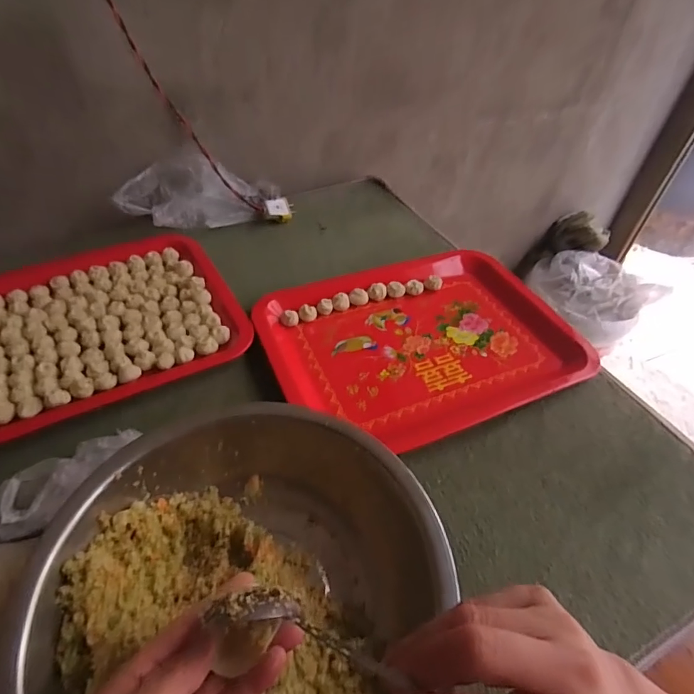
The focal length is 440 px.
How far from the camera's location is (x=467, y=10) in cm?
74.4

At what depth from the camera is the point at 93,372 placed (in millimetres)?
475

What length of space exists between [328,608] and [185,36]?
68.7 centimetres

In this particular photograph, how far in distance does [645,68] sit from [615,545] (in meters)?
1.178

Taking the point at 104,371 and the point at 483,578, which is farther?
the point at 104,371

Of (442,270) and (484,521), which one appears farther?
(442,270)

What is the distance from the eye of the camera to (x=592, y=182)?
3.999 feet

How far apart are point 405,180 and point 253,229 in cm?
37.8

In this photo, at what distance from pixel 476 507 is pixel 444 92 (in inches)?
29.67

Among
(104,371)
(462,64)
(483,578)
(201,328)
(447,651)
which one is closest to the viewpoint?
(447,651)

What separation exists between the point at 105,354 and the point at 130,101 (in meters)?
0.351

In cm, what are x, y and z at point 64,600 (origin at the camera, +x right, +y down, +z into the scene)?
(-18.8, 16.9, 29.4)

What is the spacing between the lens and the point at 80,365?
0.482 m

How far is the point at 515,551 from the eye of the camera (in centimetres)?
39.3

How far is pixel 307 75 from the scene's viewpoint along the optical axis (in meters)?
0.706

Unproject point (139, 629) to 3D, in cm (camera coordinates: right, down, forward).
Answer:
(-13.0, 17.7, 27.7)

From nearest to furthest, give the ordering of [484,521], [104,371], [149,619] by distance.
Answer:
1. [149,619]
2. [484,521]
3. [104,371]

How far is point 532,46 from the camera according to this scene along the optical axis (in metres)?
0.856

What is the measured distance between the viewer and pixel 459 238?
110.9 centimetres

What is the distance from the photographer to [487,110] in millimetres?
909

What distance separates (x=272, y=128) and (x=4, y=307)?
46.9cm

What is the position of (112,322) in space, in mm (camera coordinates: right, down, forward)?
(-282, -30, 530)

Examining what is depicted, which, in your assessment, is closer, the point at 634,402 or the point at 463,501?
the point at 463,501
